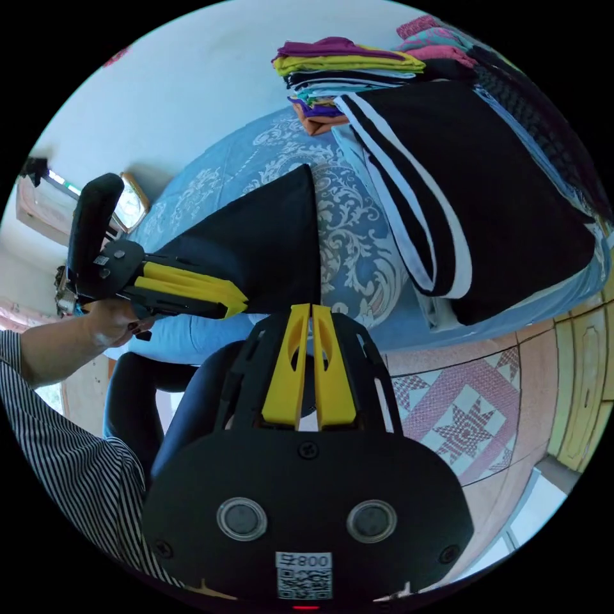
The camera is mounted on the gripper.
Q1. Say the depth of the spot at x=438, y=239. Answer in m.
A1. roughly 0.104 m

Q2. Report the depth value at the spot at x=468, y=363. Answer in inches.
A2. roughly 28.0 in

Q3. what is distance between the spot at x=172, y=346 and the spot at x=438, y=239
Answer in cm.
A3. roughly 58.2 cm

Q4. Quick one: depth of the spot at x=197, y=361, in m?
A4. roughly 0.425 m

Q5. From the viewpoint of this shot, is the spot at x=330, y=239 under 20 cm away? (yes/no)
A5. no

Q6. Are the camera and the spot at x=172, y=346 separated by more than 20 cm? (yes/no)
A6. yes

